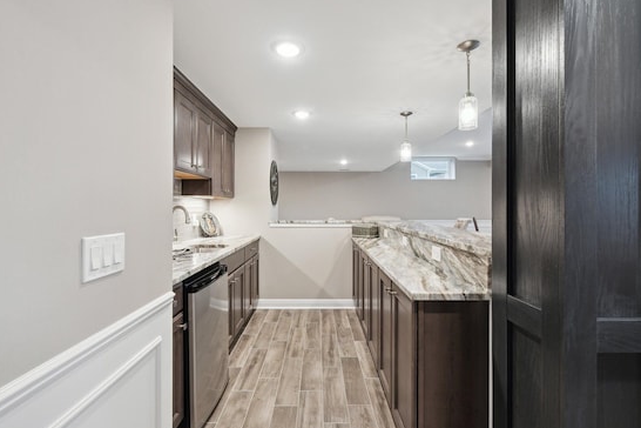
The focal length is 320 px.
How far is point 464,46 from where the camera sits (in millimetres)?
2085

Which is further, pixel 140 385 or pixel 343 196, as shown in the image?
pixel 343 196

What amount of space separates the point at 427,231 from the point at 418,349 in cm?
115

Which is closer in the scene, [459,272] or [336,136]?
[459,272]

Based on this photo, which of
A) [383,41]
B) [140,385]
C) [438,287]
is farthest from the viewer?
[383,41]

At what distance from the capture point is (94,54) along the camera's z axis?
2.93 ft

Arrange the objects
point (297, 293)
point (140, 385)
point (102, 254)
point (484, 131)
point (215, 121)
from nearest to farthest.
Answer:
point (102, 254) → point (140, 385) → point (215, 121) → point (297, 293) → point (484, 131)

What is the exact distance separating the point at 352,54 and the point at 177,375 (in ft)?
7.24

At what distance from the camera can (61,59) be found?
77 centimetres

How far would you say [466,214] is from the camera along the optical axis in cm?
909

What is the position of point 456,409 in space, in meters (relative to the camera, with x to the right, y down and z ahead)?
(0.58, 0.85, 1.44)

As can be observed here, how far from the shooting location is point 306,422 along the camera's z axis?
193cm

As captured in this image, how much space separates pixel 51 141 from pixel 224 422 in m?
1.84

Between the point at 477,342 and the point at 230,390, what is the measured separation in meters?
1.68

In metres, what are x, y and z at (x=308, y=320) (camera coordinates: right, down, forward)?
(-0.15, 1.24, 3.78)

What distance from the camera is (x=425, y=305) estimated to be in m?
1.46

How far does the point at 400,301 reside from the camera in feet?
5.63

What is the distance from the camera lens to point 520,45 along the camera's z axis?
102cm

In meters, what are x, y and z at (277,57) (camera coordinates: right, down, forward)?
(-0.30, -1.07, 2.17)

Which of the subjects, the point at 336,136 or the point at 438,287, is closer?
the point at 438,287

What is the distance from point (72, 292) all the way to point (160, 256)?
510 millimetres

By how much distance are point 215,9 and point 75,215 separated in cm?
134

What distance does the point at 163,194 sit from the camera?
1.35 meters
